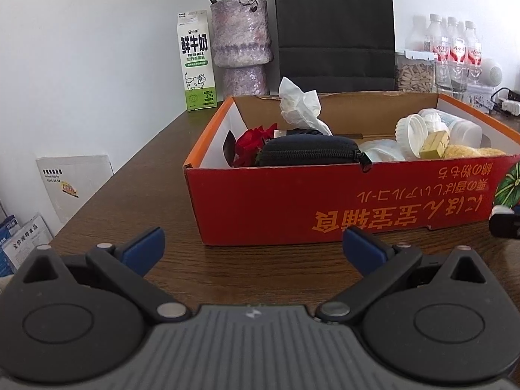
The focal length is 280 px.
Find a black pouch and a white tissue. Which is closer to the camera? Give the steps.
Black pouch: at (297, 150), depth ≈ 18.0 cm
White tissue: at (301, 109), depth ≈ 26.0 cm
Depths: 18.0 < 26.0
Answer: black pouch
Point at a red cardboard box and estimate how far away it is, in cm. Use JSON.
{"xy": [280, 203], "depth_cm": 18.7}
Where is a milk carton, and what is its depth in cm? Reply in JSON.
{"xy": [193, 42], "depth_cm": 57.4}
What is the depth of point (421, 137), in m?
0.23
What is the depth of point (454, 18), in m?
0.52
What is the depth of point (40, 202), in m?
1.00
